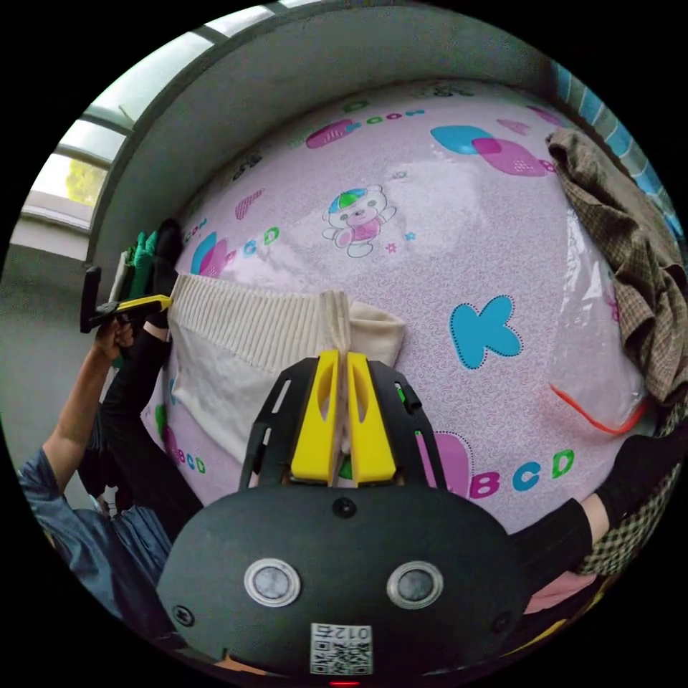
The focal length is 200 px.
Input: From this vantage point, how far off is pixel (x=320, y=241)?
Output: 0.261 meters.
Input: Is pixel (x=239, y=267) less than 0.1 meters out from the lens?
Output: No.
Input: what depth is pixel (x=441, y=274) at
Output: 0.199 meters.
Input: what is distance of pixel (x=443, y=399) to the camera
Output: 0.188 meters.
Input: Tell me the distance from the viewpoint to pixel (x=433, y=364).
Output: 0.195 meters.
